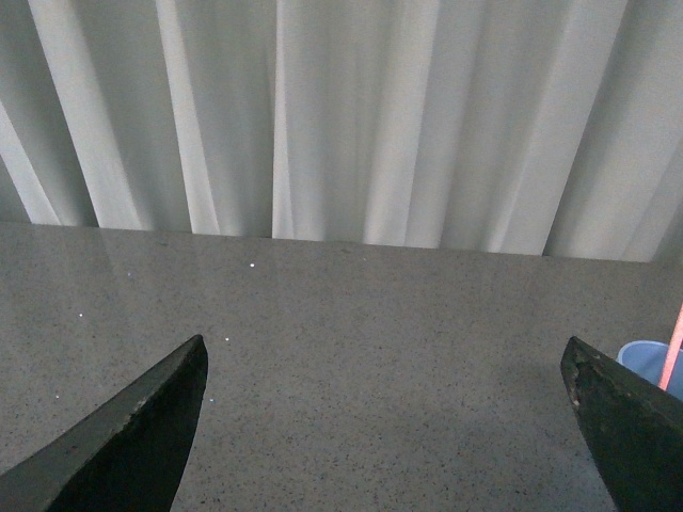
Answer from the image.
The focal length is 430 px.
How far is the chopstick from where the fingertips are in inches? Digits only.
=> 12.1
